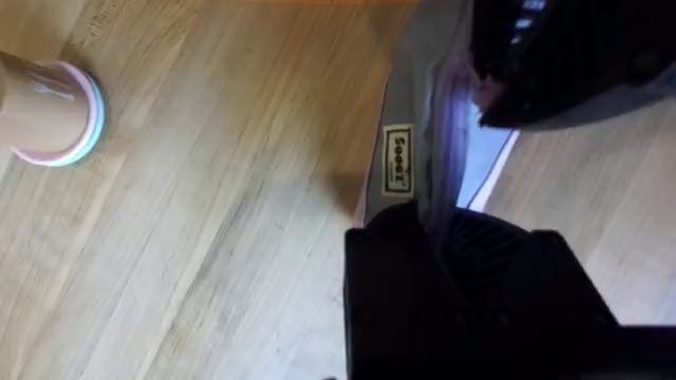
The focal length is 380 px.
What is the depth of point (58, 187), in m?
0.301
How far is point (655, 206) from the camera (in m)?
0.239
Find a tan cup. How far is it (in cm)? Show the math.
Pixel: (48, 111)
Endpoints: (44, 68), (44, 151)
Size in the image = 151 - 68 = 83 px
Real size ≈ 5.7 cm
Depth = focal length × real size / size in the image = 380 × 5.7 / 83 = 26.1 cm
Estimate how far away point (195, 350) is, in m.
0.280
